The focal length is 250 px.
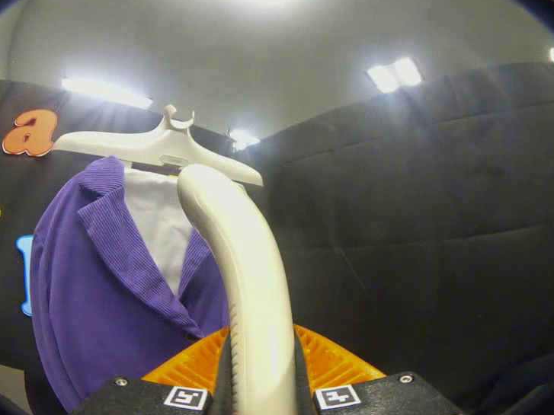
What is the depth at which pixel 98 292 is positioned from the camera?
0.22 metres

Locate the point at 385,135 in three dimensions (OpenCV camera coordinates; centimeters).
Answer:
(35.5, -27.0, 73.3)

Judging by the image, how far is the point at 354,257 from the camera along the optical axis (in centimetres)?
69.6

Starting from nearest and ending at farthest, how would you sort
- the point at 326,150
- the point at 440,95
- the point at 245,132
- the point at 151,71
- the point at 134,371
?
the point at 134,371 < the point at 440,95 < the point at 326,150 < the point at 151,71 < the point at 245,132

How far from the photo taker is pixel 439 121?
60.4cm

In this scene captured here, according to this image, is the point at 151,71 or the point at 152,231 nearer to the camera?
the point at 152,231

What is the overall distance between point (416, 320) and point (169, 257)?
62.2 cm

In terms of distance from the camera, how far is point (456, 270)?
1.628 ft

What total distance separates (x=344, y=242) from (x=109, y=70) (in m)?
2.73

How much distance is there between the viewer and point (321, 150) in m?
0.89

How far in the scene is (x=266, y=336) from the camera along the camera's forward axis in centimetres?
9.5

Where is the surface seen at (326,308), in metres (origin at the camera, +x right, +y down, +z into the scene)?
(0.157, 0.355, 0.699)

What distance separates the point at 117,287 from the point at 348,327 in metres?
0.64

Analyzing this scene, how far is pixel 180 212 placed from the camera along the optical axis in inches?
13.18

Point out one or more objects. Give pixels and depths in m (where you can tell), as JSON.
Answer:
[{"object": "purple corduroy jacket", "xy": [102, 308], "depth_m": 0.213}, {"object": "pale hanger", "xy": [157, 145]}, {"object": "garment steamer", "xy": [244, 269], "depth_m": 0.111}, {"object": "white shirt", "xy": [160, 225], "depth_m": 0.310}]

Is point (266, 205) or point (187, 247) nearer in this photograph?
point (187, 247)

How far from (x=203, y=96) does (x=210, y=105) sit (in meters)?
0.18

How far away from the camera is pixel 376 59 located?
6.378 feet
